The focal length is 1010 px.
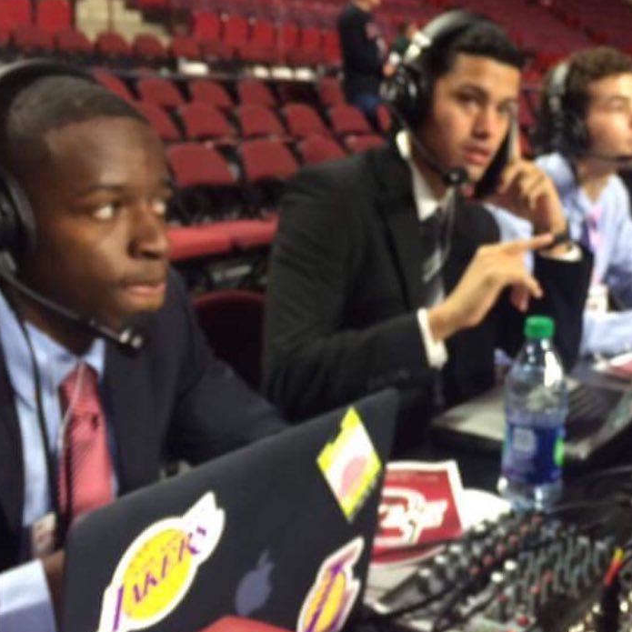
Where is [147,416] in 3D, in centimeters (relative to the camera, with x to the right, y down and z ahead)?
(-20, 12, 118)

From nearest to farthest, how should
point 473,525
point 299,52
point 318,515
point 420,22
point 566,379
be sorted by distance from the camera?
point 318,515 → point 473,525 → point 566,379 → point 299,52 → point 420,22

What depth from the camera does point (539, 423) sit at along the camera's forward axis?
1227 millimetres

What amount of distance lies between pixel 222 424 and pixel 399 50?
74cm

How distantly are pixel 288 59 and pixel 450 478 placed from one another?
21.7ft

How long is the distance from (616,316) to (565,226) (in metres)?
0.25

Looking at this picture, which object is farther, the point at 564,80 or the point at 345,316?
the point at 564,80

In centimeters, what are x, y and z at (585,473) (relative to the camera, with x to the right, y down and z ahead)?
(34, 20, 127)

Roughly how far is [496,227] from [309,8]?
748cm

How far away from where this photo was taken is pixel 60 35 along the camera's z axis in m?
6.24

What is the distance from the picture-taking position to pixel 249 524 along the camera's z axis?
727mm

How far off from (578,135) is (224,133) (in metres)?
3.45

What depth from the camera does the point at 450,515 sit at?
1.09 metres

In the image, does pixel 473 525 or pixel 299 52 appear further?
pixel 299 52

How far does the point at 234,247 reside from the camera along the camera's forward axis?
13.6 feet

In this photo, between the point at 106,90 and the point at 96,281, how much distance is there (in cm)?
22

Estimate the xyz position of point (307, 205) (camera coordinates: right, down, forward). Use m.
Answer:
(-0.01, -0.18, 1.64)

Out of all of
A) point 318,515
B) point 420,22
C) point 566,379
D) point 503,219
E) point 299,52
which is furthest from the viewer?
point 420,22

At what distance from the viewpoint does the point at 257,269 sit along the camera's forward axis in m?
4.19

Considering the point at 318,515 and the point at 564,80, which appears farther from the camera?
the point at 564,80

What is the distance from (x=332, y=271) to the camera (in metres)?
1.60

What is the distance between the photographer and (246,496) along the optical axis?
0.72 meters

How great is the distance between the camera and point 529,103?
824 centimetres
